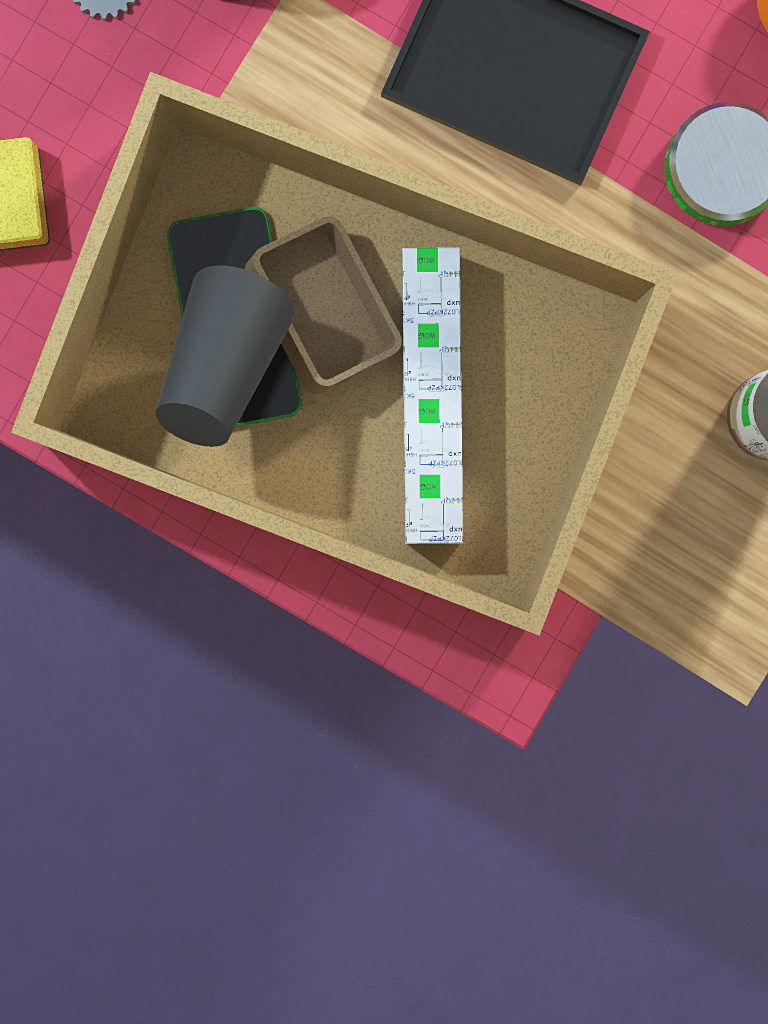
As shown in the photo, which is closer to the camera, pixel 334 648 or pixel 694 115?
pixel 694 115

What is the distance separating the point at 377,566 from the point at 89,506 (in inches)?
36.36

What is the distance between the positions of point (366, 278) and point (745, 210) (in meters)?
0.27

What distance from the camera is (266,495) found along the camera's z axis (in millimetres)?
1562

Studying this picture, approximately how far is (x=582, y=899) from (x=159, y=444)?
3.134 feet

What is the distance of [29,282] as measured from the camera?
5.143ft

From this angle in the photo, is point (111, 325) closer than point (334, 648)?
Yes

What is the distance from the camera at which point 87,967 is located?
7.574ft

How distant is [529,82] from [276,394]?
292 mm

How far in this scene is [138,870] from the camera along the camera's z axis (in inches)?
90.92

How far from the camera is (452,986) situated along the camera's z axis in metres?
2.31

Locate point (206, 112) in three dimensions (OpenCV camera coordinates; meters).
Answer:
(-0.120, -0.269, 1.451)

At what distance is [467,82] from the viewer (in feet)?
5.13

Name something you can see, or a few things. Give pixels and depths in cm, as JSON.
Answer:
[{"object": "tray", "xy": [327, 305], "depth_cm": 155.2}, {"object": "cup", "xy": [221, 352], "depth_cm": 144.3}]

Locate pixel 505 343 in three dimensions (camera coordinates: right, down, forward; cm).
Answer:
(8.8, -12.2, 156.3)

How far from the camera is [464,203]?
1447mm

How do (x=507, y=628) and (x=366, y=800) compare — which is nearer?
(x=507, y=628)

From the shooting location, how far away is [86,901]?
2309mm
